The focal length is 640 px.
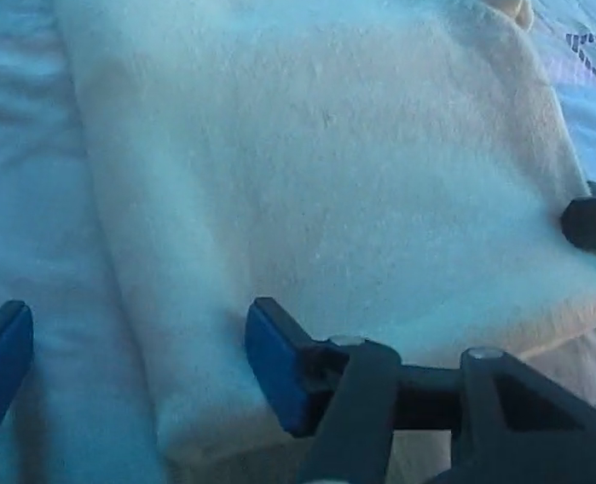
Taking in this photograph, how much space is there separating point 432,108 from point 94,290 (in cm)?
12.8

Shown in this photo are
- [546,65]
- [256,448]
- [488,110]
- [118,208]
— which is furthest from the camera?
[546,65]

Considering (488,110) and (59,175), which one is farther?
(488,110)

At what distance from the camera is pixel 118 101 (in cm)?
18.0

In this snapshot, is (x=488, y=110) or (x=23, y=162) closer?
(x=23, y=162)

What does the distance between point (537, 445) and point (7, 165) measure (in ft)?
0.60

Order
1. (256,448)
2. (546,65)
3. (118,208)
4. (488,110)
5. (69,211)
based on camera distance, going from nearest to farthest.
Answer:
1. (256,448)
2. (118,208)
3. (69,211)
4. (488,110)
5. (546,65)

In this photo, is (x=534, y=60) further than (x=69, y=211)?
Yes

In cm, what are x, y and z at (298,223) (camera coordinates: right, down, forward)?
(0.0, -0.5, 18.0)

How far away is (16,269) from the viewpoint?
17.3 centimetres

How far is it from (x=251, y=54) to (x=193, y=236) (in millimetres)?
71

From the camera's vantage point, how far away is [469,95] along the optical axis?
0.22 m

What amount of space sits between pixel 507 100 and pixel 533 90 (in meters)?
0.01

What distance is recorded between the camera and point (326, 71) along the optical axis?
0.21 m

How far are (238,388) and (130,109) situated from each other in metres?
0.09

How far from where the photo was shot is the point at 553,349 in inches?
7.83

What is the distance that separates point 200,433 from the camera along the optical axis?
0.442 ft

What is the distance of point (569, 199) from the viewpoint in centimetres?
21.9

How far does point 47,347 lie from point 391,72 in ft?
0.47

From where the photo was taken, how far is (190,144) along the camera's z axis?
0.18 meters

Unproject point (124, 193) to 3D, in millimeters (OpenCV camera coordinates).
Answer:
(-47, -13, 169)

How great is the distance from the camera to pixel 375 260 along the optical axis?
0.597 feet

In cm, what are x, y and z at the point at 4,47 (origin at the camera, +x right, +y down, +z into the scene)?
(-11.9, -8.0, 23.2)
